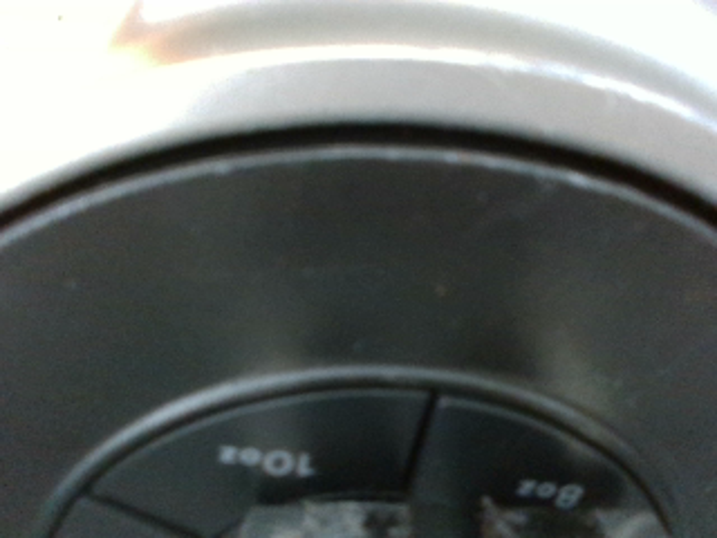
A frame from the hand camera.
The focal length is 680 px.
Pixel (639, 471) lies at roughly 6.4 centimetres from the camera.
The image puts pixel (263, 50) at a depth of 4.7 centimetres.
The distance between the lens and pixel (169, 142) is 4.7 centimetres.
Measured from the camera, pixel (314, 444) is 6.0 centimetres away.
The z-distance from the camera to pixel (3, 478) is 6.1 centimetres.
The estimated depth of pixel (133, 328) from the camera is 5.3 centimetres.
